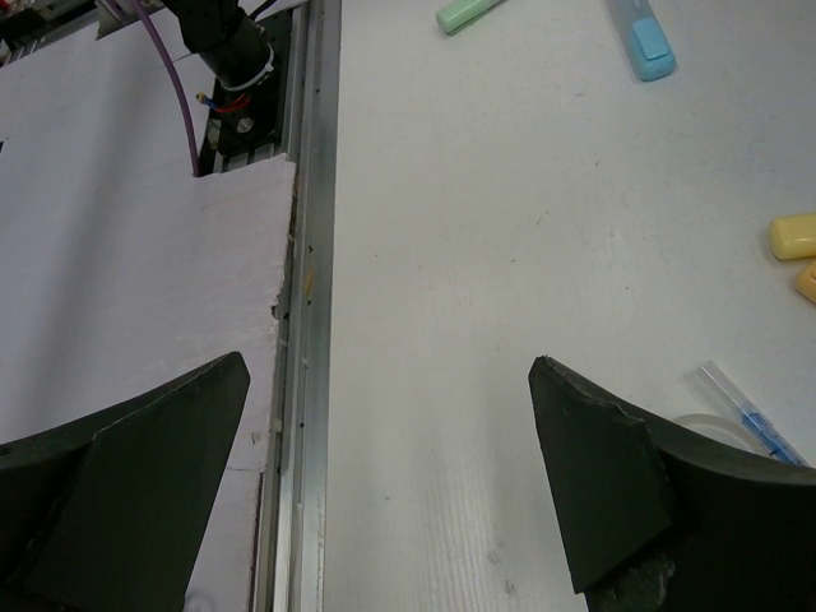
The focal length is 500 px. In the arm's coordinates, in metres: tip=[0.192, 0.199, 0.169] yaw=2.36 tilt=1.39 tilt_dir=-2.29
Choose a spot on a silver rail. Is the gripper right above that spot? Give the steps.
Silver rail: at (306, 319)
Going straight down, the gripper lands at: (488, 467)
Error right in the image ≈ -0.132 m
Error up in the image ≈ 0.119 m
Image right, in the arm's axes = (cos(yaw), sin(yaw)) = (cos(2.36), sin(2.36)) = (-0.710, 0.704)
Image up, in the arm's axes = (-sin(yaw), cos(yaw)) = (-0.704, -0.710)
Move = error right × image right + error up × image up = -0.132 × (-0.710, 0.704) + 0.119 × (-0.704, -0.710) = (0.010, -0.177) m
New position = tip + move = (0.192, 0.199) + (0.010, -0.177) = (0.202, 0.022) m
Length of the move = √(0.010² + (-0.177)²) = 0.177 m
Lined up (within 0.02 m)? 0.177 ≥ 0.02, so no
